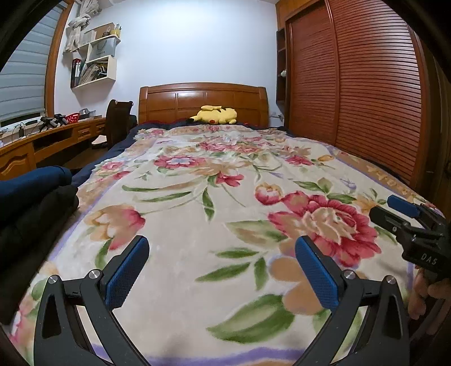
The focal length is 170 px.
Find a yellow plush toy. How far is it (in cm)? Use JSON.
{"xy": [215, 114], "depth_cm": 148.0}
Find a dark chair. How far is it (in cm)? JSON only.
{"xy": [117, 121], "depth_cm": 102.4}
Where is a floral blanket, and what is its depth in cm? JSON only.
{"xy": [198, 202], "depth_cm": 38.6}
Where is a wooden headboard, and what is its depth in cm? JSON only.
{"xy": [203, 99], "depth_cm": 157.5}
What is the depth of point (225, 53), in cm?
146.4
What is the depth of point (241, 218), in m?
0.335
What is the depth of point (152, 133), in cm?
127.8
